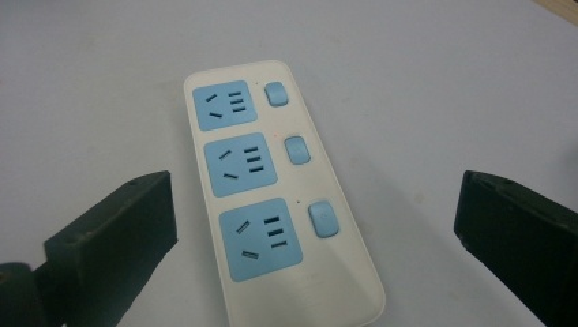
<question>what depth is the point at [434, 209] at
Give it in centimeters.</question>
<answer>I'd estimate 18.6 centimeters.</answer>
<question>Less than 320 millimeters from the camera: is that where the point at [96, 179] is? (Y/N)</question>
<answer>Y</answer>
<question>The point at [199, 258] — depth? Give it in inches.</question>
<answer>I'd estimate 6.4 inches.</answer>
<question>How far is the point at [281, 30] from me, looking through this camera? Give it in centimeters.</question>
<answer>Estimated at 25.7 centimeters.</answer>
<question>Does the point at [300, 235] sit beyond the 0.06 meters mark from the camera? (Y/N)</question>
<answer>Y</answer>
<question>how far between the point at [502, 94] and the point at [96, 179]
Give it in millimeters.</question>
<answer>The distance is about 303 millimeters.</answer>
